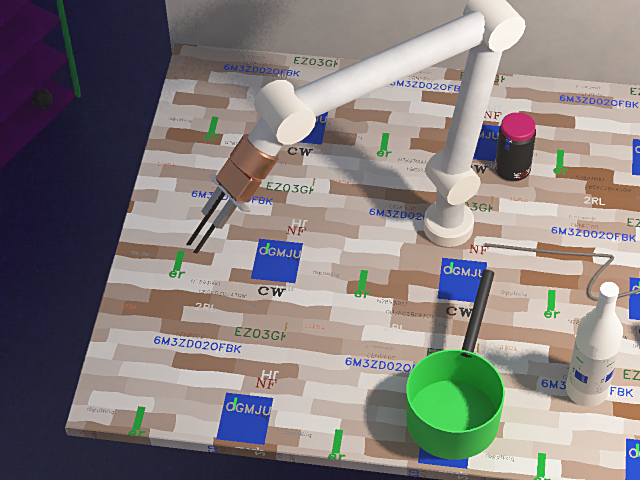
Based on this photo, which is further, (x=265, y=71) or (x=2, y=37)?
(x=2, y=37)

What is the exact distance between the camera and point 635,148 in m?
3.09

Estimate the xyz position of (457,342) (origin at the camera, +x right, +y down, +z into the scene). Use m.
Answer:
(0.254, 0.189, 2.801)

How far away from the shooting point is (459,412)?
106.41 inches

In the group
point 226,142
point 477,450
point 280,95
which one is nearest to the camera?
point 280,95

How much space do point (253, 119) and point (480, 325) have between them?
73.8cm

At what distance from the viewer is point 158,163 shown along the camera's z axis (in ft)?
10.12

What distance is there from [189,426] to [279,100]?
62.5 centimetres

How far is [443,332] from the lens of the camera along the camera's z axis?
2.82m

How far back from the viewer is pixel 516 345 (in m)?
2.79

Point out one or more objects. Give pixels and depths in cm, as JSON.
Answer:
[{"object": "jar", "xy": [515, 146], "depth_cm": 295.3}]

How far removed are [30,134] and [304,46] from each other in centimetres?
121.4

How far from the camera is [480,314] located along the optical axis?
2.71 metres

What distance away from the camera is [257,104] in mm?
2501

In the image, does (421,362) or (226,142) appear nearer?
(421,362)

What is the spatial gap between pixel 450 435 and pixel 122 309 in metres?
0.69

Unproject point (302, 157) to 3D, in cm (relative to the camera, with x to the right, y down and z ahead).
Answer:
(-3.6, -16.8, 308.9)

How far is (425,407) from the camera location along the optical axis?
8.892ft
